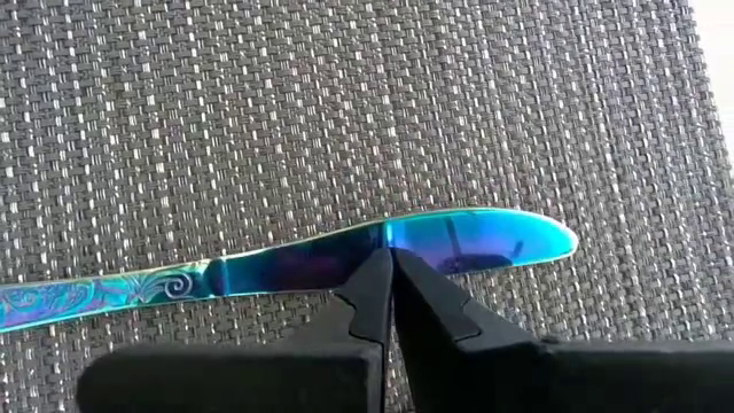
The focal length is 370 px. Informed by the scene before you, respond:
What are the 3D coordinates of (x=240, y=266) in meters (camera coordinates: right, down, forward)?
(-0.038, 0.018, 0.113)

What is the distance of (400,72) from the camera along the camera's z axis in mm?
123

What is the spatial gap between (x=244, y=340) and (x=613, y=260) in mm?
124

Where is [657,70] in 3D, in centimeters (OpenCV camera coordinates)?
(10.5, -4.9, 13.2)

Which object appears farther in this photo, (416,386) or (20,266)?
(20,266)

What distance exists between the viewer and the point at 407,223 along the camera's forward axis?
0.117 metres

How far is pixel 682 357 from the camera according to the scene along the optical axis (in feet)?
0.111

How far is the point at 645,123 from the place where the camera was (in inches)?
5.12

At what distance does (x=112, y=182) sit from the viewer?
0.113m

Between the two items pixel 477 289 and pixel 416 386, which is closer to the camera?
pixel 416 386

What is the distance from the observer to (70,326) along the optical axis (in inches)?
4.30

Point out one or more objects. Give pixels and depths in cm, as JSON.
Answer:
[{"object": "knife", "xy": [287, 270], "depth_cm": 11.4}]

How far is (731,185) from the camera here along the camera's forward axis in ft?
0.431

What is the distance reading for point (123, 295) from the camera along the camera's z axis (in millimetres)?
110

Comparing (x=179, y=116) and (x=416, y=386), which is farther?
(x=179, y=116)

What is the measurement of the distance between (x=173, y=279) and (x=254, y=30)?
0.082 m

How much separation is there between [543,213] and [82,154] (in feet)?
0.484

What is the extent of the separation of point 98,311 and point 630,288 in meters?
0.170
